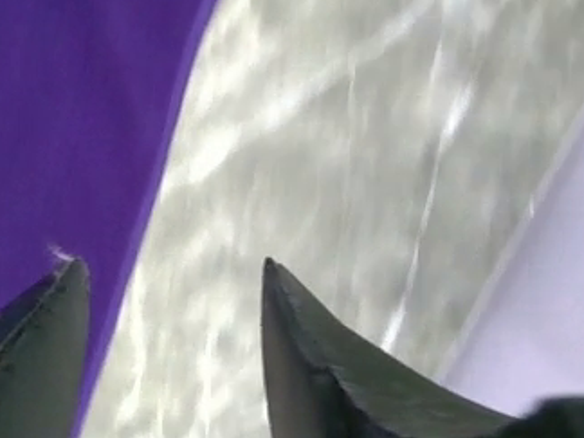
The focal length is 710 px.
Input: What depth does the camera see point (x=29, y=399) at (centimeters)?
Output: 9.6
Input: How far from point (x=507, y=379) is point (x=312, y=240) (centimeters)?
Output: 13.9
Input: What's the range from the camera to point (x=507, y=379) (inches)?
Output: 15.3
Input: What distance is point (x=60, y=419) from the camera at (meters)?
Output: 0.116
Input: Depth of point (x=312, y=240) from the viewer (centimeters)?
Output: 32.9
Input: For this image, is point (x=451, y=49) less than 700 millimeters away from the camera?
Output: Yes
